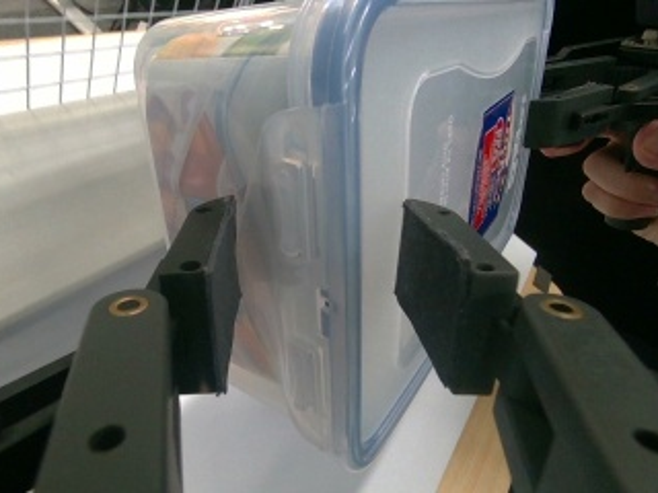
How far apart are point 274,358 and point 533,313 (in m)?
0.095

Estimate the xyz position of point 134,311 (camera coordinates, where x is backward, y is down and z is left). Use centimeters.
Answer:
(-7.3, 1.1, 3.3)

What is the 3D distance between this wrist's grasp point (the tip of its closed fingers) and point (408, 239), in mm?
20

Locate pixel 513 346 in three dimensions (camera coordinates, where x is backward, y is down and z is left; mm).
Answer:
(-82, 18, -32)

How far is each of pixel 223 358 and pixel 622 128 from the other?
223 millimetres

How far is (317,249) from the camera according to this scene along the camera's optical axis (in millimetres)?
115

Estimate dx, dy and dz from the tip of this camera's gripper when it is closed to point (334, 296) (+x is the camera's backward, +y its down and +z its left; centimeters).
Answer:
(-0.8, 1.1, -0.1)

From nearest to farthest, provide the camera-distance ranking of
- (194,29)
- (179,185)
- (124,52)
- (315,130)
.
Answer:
(315,130) → (194,29) → (179,185) → (124,52)

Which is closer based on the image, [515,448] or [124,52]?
[515,448]

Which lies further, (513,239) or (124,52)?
(513,239)

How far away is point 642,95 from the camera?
21.3 cm

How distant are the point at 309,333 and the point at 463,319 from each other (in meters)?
0.057

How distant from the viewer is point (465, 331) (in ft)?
0.286

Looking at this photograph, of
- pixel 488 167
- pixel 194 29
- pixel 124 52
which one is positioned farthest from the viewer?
pixel 124 52

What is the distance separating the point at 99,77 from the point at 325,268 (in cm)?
38.7

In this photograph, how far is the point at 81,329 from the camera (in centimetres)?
25.2

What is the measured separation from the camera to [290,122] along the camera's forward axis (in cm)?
10.1

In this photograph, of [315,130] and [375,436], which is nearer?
[315,130]

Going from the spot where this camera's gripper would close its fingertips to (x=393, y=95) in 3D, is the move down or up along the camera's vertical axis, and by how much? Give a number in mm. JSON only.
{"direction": "up", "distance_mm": 40}

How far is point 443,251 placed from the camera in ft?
0.311

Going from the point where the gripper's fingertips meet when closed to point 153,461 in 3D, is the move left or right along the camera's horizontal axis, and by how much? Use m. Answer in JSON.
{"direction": "left", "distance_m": 0.019}

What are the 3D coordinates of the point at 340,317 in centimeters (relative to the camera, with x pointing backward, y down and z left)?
(-12.2, 1.9, -0.3)

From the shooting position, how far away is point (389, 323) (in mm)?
158

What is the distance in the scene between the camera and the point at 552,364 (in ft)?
0.220

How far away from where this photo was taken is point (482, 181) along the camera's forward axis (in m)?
0.213

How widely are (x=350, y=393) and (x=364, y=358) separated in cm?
1.2

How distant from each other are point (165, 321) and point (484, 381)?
6.2 centimetres
